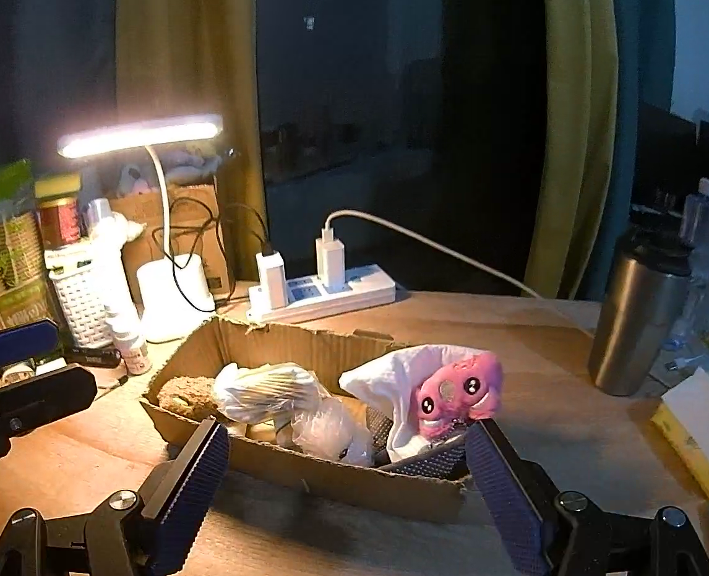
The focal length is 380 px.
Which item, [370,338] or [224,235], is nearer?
[370,338]

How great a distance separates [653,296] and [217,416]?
1.309 ft

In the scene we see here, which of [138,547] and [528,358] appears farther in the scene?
[528,358]

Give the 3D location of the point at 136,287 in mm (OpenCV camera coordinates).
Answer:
(-313, -6, 486)

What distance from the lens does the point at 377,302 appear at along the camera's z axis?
1.663ft

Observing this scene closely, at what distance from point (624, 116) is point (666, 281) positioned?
757mm

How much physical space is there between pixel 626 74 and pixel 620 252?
2.542 feet

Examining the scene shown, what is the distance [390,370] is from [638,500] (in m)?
0.25

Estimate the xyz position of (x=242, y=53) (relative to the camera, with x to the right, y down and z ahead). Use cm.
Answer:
(-15.9, -34.4, 46.1)

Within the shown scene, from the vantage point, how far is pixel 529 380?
0.37 metres

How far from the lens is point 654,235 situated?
0.29 meters

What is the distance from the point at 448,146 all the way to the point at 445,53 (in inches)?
9.83

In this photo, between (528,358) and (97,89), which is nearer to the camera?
(528,358)

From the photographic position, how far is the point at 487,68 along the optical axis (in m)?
0.83

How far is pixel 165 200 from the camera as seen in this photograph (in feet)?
1.41

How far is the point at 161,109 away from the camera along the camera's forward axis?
491 mm

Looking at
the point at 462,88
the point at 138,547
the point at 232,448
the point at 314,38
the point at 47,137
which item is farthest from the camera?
the point at 462,88

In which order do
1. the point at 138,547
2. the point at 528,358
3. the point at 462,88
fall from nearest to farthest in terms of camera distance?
the point at 138,547
the point at 528,358
the point at 462,88

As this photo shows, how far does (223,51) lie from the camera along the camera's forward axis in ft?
1.55

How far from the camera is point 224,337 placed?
0.36 metres

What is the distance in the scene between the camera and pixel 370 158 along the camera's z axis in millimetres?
865

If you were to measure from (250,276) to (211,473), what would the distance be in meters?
0.56

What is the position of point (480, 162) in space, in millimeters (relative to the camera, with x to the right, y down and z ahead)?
(329, -334, 927)
